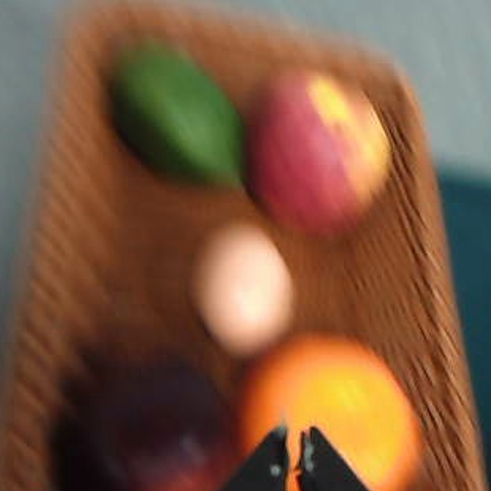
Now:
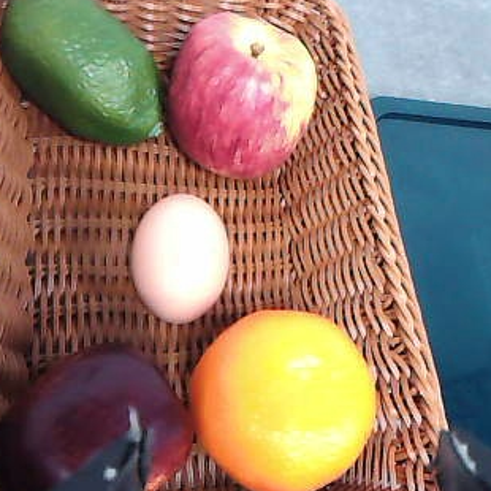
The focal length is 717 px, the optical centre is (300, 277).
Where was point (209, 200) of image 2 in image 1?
[280, 249]
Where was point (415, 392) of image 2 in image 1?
[457, 442]
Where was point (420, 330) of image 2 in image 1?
[466, 387]
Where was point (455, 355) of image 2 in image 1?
out of view
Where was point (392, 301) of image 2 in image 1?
[441, 359]
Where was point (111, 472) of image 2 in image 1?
on the gripper
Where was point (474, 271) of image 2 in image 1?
out of view
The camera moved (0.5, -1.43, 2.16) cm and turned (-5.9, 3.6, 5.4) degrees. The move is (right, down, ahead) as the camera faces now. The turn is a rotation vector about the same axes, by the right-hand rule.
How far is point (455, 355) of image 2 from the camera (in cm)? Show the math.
Match in image 1: out of view, so can't triangulate
Depth: about 39.9 cm
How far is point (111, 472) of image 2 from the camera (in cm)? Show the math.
Match in image 1: it moves with the camera, so can't triangulate
Depth: about 10.8 cm
